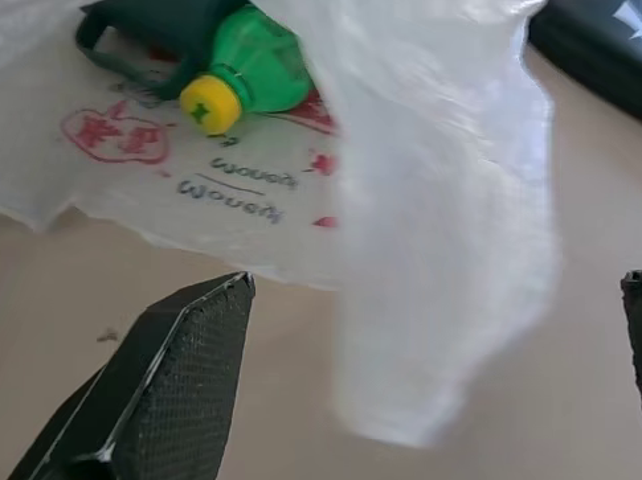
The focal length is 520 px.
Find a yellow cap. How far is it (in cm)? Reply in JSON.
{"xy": [211, 105], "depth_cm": 26.2}
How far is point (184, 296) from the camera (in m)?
0.082
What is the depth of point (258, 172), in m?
0.299
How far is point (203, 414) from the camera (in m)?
0.076
